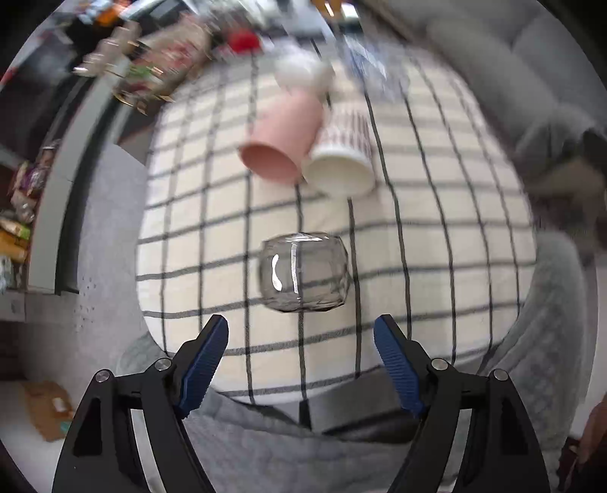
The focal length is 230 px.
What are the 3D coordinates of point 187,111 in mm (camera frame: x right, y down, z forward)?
(-203, -261, 321)

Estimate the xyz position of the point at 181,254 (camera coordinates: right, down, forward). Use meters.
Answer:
(-0.153, -0.004, 0.273)

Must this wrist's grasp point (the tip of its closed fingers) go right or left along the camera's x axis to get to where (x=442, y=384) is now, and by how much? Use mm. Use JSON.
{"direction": "right", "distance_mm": 45}

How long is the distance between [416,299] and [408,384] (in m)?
0.187

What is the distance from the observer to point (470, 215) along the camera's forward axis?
0.235 metres

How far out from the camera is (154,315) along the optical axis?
0.265 m

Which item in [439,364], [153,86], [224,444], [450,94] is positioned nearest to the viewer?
[439,364]

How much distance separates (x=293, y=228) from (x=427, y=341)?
7.83 inches

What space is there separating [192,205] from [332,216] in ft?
0.599

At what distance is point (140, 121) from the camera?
46.8 centimetres

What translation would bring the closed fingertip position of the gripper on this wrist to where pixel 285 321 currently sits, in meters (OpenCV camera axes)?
(-0.016, 0.033, 0.113)

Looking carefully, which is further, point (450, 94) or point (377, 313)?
point (450, 94)

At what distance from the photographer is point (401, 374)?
2.83 inches

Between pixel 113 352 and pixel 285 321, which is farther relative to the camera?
pixel 113 352

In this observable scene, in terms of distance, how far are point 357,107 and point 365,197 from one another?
0.150 metres

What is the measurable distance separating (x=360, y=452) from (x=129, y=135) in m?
0.855

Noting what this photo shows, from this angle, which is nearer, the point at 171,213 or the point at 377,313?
the point at 377,313

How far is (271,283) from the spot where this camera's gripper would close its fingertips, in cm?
4.4

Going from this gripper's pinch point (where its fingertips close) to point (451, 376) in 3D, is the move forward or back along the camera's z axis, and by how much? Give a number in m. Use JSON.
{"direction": "back", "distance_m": 0.072}

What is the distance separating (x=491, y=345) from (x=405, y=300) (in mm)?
145

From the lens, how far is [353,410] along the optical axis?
0.882 ft

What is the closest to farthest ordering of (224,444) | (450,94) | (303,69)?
(224,444), (303,69), (450,94)

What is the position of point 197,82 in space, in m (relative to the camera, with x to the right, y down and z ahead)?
(-0.208, -0.352, 0.337)

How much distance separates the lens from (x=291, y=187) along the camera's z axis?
0.269 metres

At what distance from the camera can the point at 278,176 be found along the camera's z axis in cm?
25.7

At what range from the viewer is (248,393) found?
9.22 inches

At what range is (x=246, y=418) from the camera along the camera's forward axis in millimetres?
215
